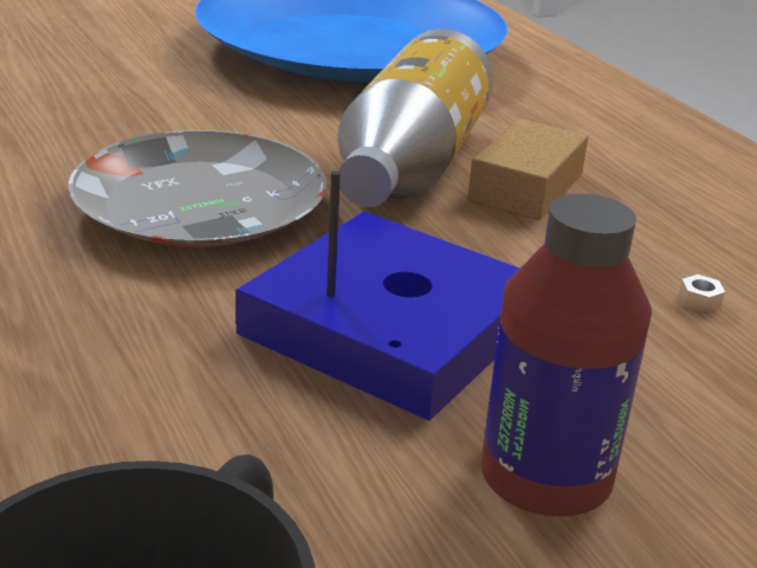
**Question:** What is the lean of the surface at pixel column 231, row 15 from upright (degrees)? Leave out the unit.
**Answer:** 62

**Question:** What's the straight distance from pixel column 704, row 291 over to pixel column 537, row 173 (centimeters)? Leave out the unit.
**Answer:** 12.2

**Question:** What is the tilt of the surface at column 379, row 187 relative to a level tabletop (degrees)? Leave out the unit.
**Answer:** 90

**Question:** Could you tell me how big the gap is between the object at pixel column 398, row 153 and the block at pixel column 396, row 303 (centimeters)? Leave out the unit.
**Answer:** 1.5

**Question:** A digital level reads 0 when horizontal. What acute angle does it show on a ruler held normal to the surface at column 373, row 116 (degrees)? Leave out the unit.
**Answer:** 54

